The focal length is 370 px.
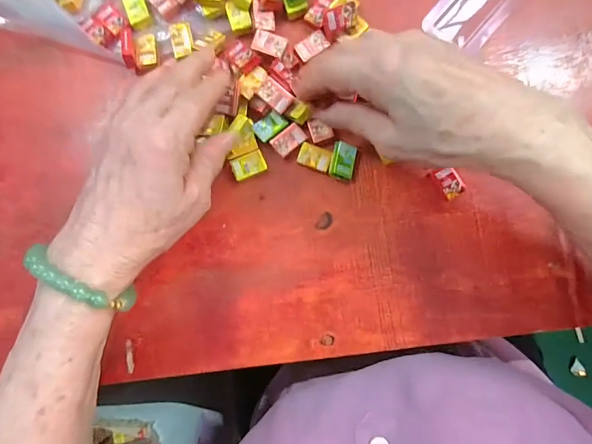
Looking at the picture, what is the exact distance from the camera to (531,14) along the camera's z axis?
11.06 inches

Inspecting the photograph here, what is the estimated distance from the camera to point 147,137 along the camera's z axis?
0.667 ft

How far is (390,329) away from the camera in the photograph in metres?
0.271

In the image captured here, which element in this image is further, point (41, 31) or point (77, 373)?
point (41, 31)

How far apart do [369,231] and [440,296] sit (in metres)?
0.071

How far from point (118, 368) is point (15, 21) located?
0.282m

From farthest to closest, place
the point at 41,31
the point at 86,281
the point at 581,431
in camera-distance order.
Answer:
the point at 41,31, the point at 581,431, the point at 86,281

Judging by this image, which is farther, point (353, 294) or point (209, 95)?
point (353, 294)

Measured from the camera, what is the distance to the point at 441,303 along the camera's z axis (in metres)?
0.272

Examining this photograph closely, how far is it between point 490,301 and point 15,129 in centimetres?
40.1

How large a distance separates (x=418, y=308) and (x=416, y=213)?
7.0cm

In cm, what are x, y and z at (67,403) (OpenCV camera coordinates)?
(-12.7, 10.1, 20.5)

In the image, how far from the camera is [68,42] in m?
0.295

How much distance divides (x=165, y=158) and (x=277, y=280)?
0.401ft

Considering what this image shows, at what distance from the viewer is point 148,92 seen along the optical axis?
0.745ft

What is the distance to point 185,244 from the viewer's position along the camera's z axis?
0.284m

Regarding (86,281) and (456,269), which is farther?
(456,269)

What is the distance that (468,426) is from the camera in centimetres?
22.8

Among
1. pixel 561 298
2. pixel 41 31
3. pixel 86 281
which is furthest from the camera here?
pixel 41 31

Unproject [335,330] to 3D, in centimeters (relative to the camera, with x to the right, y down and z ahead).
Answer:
(2.9, 8.0, 27.2)

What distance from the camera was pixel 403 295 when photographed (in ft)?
0.894

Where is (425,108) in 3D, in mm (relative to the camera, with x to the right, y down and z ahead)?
(66, -58, 186)

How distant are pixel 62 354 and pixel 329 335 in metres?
0.168
